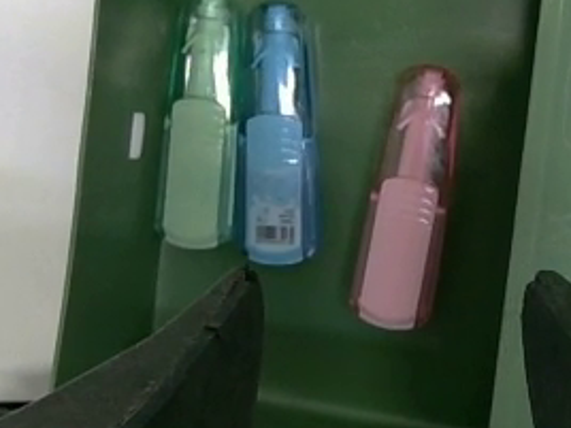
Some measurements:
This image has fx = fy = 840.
the blue marker at pixel (280, 133) breadth: 2 centimetres
the blue marker at pixel (280, 133) / the pink marker at pixel (408, 201) distance: 5 centimetres
longest side of the pink marker at pixel (408, 201): 8 centimetres
